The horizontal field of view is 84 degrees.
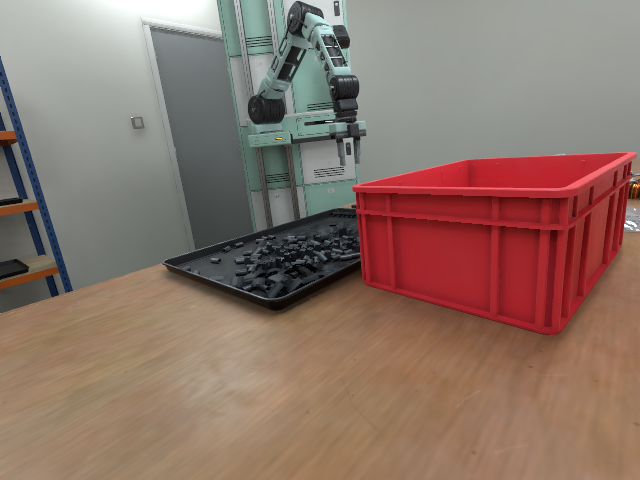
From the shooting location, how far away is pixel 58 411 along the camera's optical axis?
0.362 m

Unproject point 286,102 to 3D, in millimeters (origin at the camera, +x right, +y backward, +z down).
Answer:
(-155, -1643, -637)

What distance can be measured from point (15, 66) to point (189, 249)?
65.59 inches

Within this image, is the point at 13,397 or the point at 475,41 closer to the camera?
the point at 13,397

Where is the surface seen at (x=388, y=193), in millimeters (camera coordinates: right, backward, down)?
(98, -509, -67)

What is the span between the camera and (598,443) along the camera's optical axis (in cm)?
26.1

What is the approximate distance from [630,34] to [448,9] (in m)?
1.154

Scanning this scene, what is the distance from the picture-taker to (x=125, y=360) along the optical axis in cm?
44.3

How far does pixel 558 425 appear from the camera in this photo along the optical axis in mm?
280

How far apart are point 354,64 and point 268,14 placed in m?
1.937

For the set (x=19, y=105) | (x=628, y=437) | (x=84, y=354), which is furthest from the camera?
(x=19, y=105)

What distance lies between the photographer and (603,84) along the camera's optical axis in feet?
7.197

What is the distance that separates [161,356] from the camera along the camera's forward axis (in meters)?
0.443

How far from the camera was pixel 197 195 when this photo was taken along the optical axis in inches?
124.63

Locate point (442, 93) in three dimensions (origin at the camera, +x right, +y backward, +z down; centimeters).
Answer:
(97.8, -283.2, -116.9)

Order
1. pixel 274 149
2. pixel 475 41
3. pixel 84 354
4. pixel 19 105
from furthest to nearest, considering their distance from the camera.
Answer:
pixel 475 41
pixel 19 105
pixel 274 149
pixel 84 354

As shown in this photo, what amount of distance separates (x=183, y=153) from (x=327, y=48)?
2253 millimetres

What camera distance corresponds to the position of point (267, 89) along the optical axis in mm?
1402

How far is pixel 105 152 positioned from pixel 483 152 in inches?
111.66

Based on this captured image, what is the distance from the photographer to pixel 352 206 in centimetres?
127.0

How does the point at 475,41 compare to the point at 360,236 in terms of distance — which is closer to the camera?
the point at 360,236

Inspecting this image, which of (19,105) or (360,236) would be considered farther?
(19,105)

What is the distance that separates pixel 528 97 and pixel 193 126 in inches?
103.07
